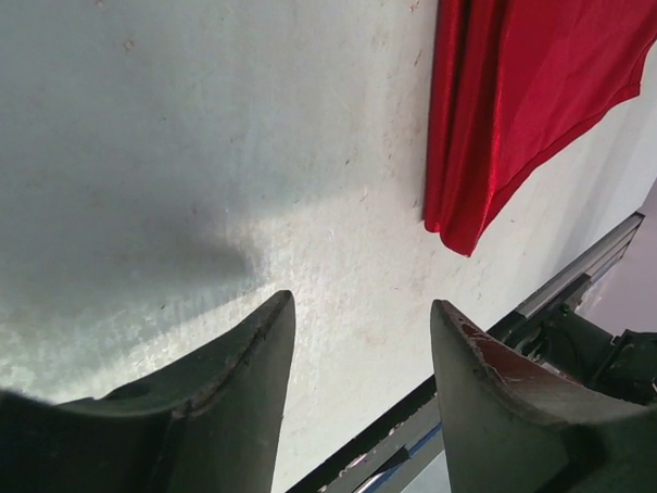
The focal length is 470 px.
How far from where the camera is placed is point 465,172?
178mm

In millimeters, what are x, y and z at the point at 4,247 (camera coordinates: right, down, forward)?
(-64, 0, 98)

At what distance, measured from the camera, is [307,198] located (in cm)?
15.2

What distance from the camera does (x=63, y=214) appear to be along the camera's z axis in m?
0.103

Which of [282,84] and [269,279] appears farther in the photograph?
[269,279]

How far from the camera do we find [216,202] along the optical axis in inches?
5.04

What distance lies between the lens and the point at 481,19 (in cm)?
15.0

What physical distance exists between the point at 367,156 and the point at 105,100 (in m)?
0.087

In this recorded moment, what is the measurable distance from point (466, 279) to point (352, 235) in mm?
132

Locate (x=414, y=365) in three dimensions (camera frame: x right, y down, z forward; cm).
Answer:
(5.5, 7.6, 29.3)

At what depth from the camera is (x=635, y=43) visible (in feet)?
0.915

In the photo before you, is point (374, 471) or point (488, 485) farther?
point (374, 471)

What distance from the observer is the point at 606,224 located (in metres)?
0.506

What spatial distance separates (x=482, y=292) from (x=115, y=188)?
26.5cm

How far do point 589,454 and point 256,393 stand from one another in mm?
66

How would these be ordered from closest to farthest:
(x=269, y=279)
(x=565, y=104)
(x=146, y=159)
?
(x=146, y=159) → (x=269, y=279) → (x=565, y=104)

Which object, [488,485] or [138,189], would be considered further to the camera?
[138,189]

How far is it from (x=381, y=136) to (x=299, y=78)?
0.044 metres

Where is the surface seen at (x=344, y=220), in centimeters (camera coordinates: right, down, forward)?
(0.6, -0.9, 17.0)

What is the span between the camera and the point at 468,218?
0.622 feet

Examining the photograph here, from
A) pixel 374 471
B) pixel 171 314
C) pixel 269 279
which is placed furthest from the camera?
pixel 374 471

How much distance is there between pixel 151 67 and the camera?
0.100m

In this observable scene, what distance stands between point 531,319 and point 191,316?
39.6 centimetres
